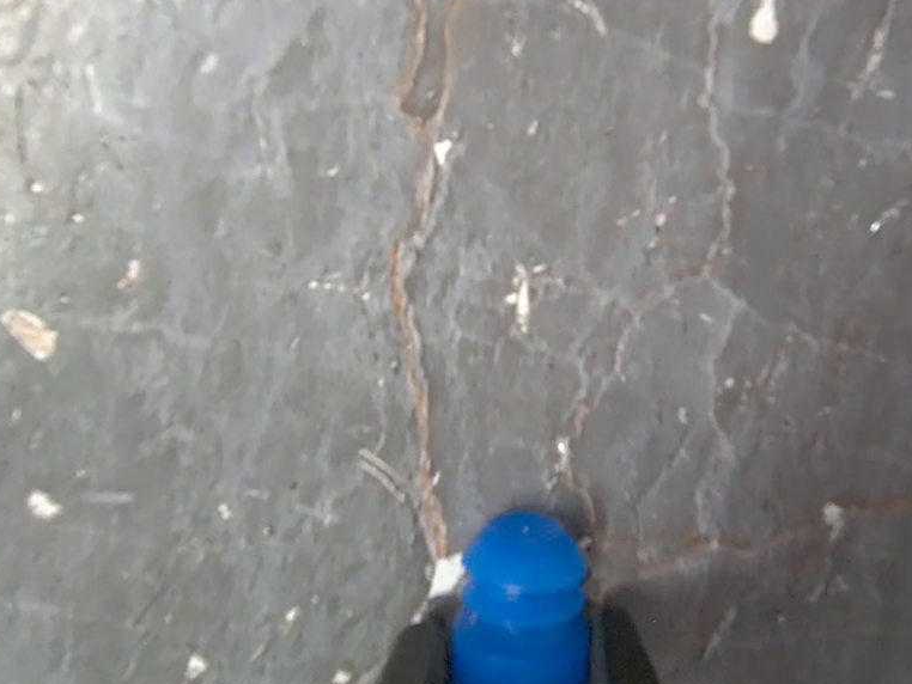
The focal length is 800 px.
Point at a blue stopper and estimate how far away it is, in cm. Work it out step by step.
Position in the image: (524, 634)
Opposite edges: (453, 636), (588, 641)
Span in the image = √((588 − 453)² + (641 − 636)²) = 135 px
Physical span ≈ 1.5 cm
Depth = focal length × physical span ÷ span in the image = 800 × 1.5 ÷ 135 = 8.9 cm
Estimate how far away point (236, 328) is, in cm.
9.2
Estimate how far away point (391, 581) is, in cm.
9.8
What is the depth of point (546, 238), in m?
0.09
